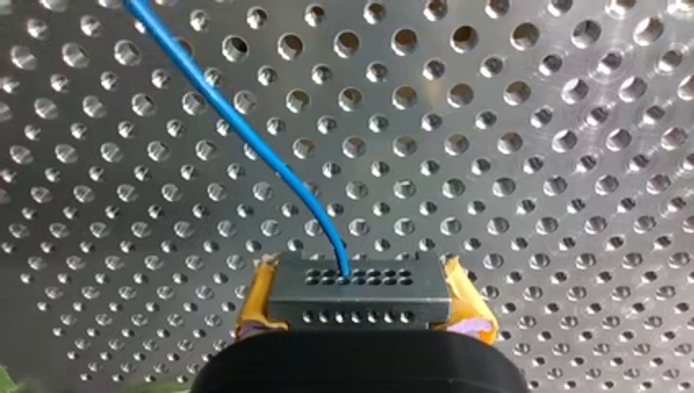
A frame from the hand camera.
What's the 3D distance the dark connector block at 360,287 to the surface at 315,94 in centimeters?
about 9.5 centimeters

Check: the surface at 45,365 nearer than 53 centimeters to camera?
yes

